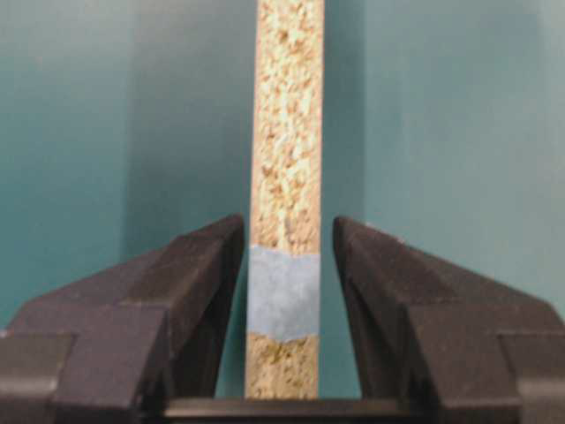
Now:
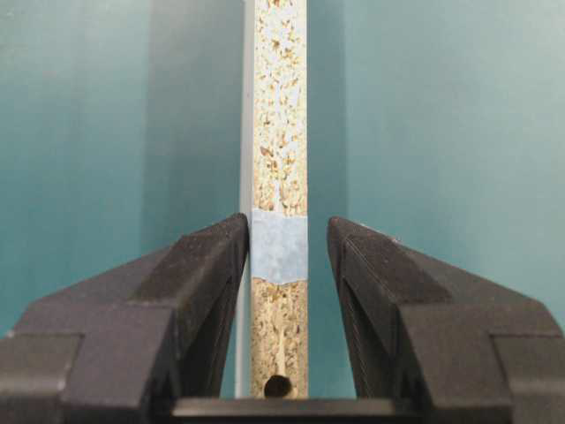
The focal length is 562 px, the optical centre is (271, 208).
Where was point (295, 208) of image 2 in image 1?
[304, 244]
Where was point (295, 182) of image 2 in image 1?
[305, 211]
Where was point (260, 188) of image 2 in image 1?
[261, 219]
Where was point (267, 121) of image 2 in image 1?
[271, 134]
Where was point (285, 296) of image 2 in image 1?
[289, 356]
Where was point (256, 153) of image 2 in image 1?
[256, 174]
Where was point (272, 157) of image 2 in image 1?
[276, 180]
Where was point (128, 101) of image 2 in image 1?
[108, 97]
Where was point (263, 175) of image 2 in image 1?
[264, 203]
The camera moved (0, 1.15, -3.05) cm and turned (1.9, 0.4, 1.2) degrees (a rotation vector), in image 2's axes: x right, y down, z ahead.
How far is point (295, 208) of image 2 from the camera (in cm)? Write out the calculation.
Match in image 1: (304, 244)
Lens distortion: small
Without the rotation = (304, 244) rotated by (-1.9, -0.4, -1.2) degrees = (301, 262)
Parallax in y = 262 − 208 = 54 px
Pixels from centre = 262 − 208 = 54 px
Depth = (focal length × move down − pixels from centre × move ahead) / parallax = (562 × 1.15 − 54 × (-3.05)) / 54 = (646.3 − (-164.7)) / 54 = 811 / 54 = 15.0 cm
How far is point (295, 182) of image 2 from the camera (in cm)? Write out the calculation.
Match in image 1: (305, 211)
Lens distortion: small
Without the rotation = (305, 211) rotated by (-1.9, -0.4, -1.2) degrees = (301, 229)
Parallax in y = 229 − 182 = 47 px
Pixels from centre = 229 − 208 = 21 px
Depth = (focal length × move down − pixels from centre × move ahead) / parallax = (562 × 1.15 − 21 × (-3.05)) / 47 = (646.3 − (-64.05)) / 47 = 710.35 / 47 = 15.1 cm
